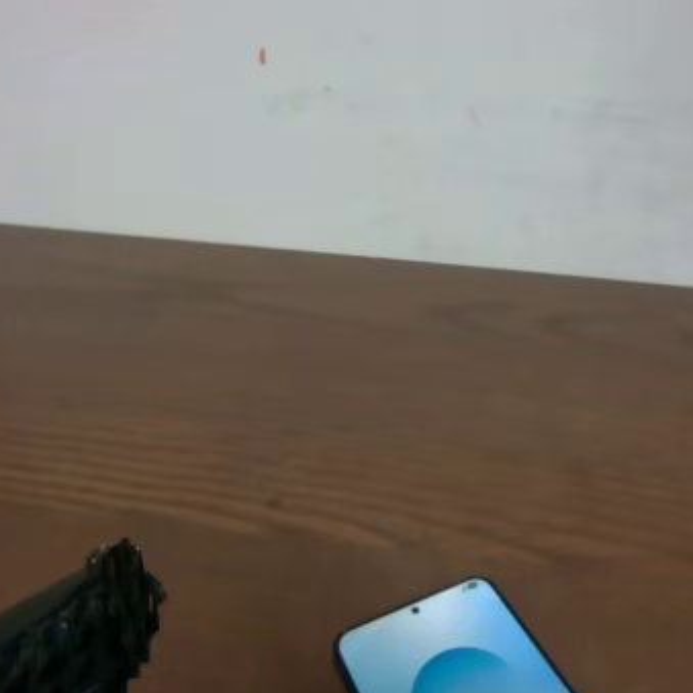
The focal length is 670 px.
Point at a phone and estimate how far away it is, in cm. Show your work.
Pixel: (444, 663)
Endpoints: (336, 655), (544, 655)
Size in pixels = 544 − 336 = 208 px
True size ≈ 8.3 cm
Distance = focal length × true size ÷ size in pixels = 670 × 8.3 ÷ 208 = 26.7 cm
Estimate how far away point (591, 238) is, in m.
0.599
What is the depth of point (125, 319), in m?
0.491
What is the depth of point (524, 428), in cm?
41.3
